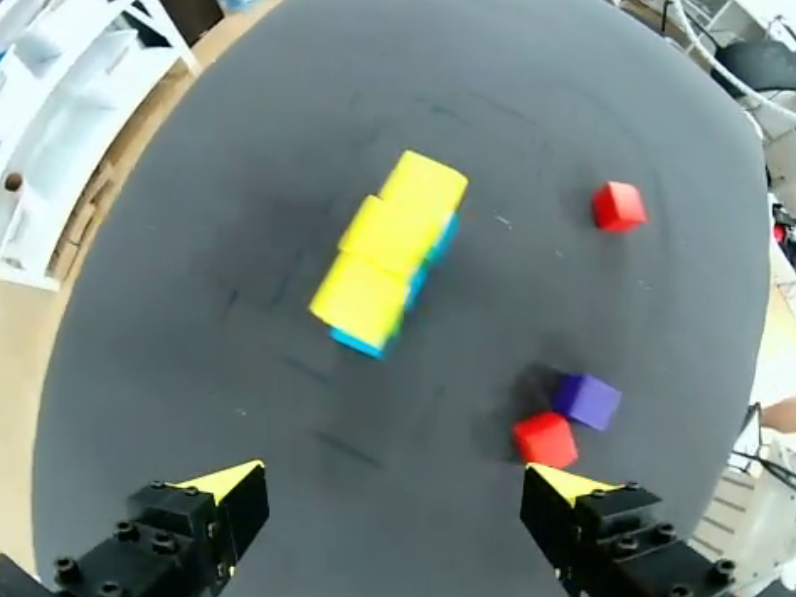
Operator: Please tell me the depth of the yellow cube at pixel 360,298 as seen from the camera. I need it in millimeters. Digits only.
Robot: 149
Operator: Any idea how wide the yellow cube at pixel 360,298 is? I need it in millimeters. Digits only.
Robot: 36
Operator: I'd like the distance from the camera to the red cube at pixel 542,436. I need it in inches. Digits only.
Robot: 8.0
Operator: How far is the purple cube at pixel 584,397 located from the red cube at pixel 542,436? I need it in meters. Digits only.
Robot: 0.038
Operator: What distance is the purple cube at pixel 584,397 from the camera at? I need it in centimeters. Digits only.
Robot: 20.5
